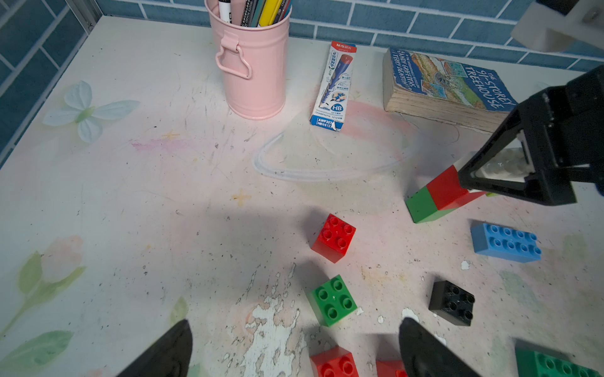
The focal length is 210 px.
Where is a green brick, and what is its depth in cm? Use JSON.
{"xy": [332, 300], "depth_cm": 19.5}
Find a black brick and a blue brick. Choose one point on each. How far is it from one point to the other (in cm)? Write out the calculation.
Black brick: pixel (452, 302), depth ≈ 21.8 cm
Blue brick: pixel (506, 242), depth ≈ 25.2 cm
Offset in the image plane ≈ 10.3 cm
Depth offset = 25.2 - 21.8 = 3.4 cm
Distance = √(offset in the image plane² + depth offset²) = √(10.3² + 3.4²) = 10.8 cm
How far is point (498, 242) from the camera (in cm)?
25.1
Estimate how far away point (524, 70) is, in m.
0.44
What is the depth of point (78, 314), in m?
0.21
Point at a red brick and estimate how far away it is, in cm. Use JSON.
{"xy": [333, 238], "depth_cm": 21.9}
